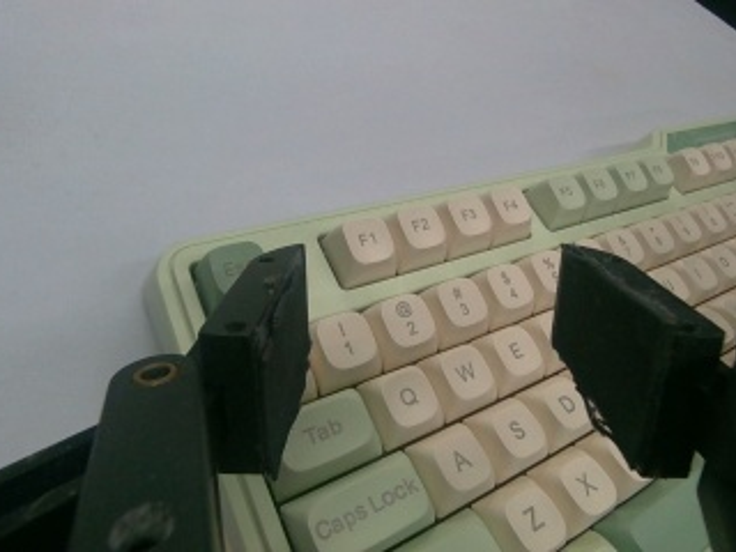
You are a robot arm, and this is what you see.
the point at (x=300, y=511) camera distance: 4.2 in.
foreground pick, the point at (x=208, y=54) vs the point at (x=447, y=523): The point at (x=447, y=523).
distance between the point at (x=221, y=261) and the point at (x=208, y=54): 6.4 in.
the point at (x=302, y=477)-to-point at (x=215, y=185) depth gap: 3.4 in.
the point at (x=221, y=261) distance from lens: 5.0 in.
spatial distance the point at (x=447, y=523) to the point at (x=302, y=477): 1.4 in.
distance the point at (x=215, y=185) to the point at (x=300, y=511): 5.2 in.
